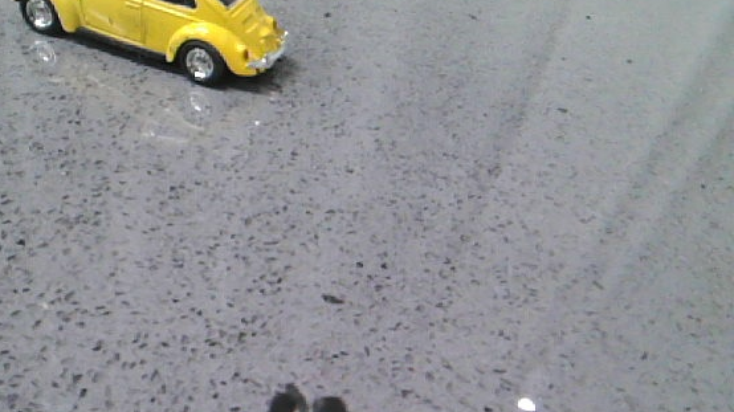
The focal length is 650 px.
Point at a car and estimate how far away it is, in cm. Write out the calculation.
Position in the image: (151, 13)
Edges: (25, 21), (277, 21)
Size in the image = 277 - 25 = 252 px
True size ≈ 10.3 cm
Distance = focal length × true size / size in the image = 650 × 10.3 / 252 = 26.6 cm
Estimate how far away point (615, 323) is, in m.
0.195
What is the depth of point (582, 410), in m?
0.168
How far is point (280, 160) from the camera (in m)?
0.229
